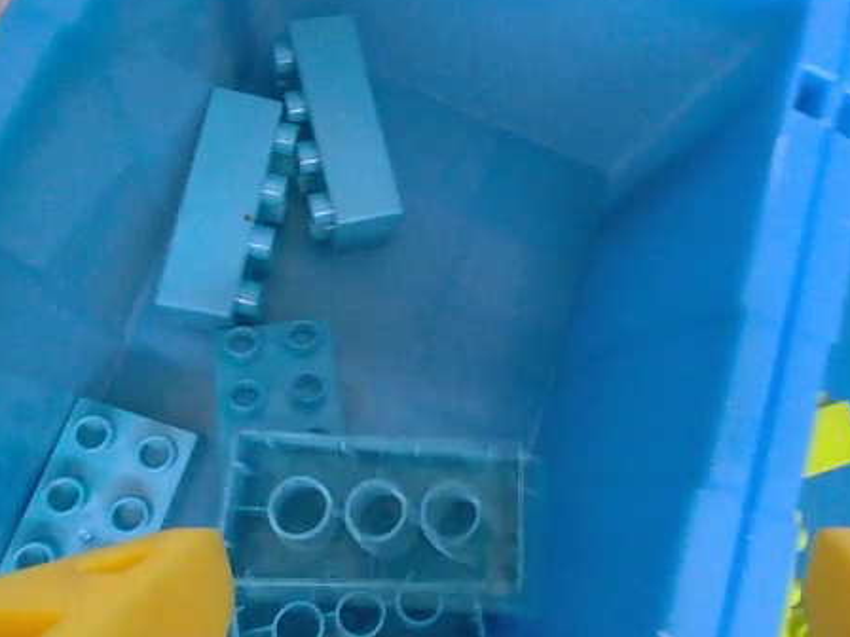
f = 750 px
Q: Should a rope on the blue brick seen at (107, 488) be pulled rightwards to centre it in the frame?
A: yes
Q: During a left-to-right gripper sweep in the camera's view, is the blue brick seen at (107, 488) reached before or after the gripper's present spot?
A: before
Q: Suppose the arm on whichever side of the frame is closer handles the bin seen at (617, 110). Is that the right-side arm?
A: yes
